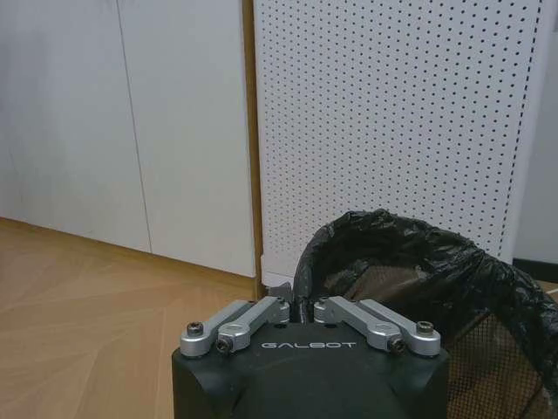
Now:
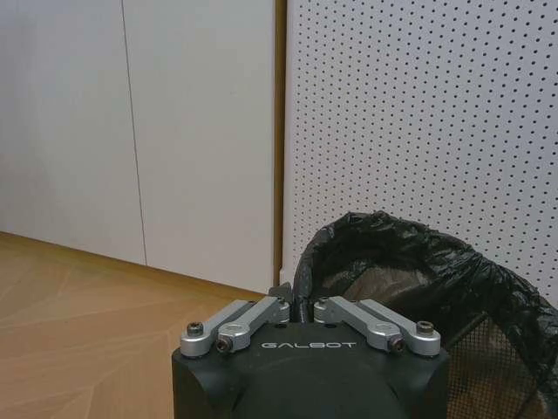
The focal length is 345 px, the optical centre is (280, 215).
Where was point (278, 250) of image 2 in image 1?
[258, 238]
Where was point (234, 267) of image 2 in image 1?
[222, 254]
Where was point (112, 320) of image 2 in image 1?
[119, 299]
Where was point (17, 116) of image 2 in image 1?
[43, 125]
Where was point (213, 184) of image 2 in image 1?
[201, 181]
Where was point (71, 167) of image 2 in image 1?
[87, 168]
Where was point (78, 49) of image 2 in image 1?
[88, 66]
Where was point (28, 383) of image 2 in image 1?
[48, 346]
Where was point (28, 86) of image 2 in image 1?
[50, 100]
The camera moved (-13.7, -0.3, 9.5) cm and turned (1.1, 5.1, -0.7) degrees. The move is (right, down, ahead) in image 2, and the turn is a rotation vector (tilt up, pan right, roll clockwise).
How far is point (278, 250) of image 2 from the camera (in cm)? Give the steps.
In image 1: (258, 238)
Lens distortion: small
Corrected for the turn = (258, 238) rotated by (-1.1, -5.1, 0.7) degrees = (227, 244)
Parallax in x = 227 − 278 = -51 px
Pixels from centre = 227 − 280 = -53 px
Depth = (focal length × move right − pixels from centre × move ahead) ÷ parallax = (345 × (-13.7) − (-53) × 9.5) ÷ (-51) = (-4726.5 − (-503.5)) ÷ (-51) = -4223 ÷ (-51) = 82.8 cm
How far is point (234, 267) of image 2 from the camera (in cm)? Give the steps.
In image 1: (222, 254)
Lens distortion: small
Corrected for the turn = (222, 254) rotated by (-1.1, -5.1, 0.7) degrees = (189, 261)
Parallax in x = 189 − 234 = -45 px
Pixels from centre = 189 − 280 = -91 px
Depth = (focal length × move right − pixels from centre × move ahead) ÷ parallax = (345 × (-13.7) − (-91) × 9.5) ÷ (-45) = (-4726.5 − (-864.5)) ÷ (-45) = -3862 ÷ (-45) = 85.8 cm
